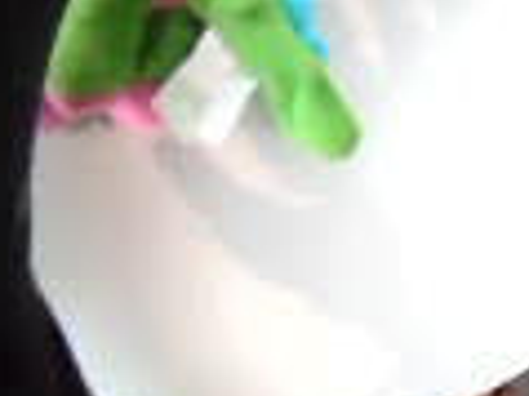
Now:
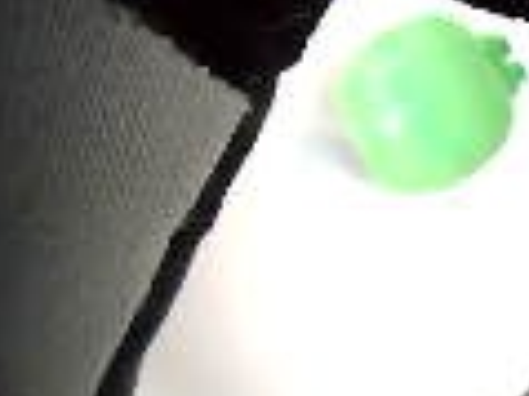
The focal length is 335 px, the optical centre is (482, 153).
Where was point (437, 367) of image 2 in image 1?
[452, 216]
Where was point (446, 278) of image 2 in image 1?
[511, 52]
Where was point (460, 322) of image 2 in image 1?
[511, 144]
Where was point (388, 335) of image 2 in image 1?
[386, 107]
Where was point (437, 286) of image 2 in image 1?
[494, 59]
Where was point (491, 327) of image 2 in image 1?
out of view
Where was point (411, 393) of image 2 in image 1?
[390, 251]
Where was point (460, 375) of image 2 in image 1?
[483, 251]
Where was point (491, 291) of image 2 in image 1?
out of view
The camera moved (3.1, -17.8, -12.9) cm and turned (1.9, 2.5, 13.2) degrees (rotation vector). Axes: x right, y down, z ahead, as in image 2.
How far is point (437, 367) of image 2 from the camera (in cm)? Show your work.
Same point in image 1: (452, 216)
Lens distortion: too large to triangulate
Estimated depth ≈ 31.2 cm
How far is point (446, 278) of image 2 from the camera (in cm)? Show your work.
Same point in image 1: (511, 52)
Lens distortion: small
With the camera's turn undone = (511, 52) rotated by (-1.9, -2.5, -13.2) degrees = (474, 62)
Parallax in y = 62 − 278 = -216 px
Pixels from centre = 62 − 153 = -91 px
Depth = (focal length × move down − pixels from centre × move ahead) / parallax = (335 × (-17.8) − (-91) × (-12.9)) / (-216) = (-5963 − 1173.9) / (-216) = -7136.9 / (-216) = 33.0 cm
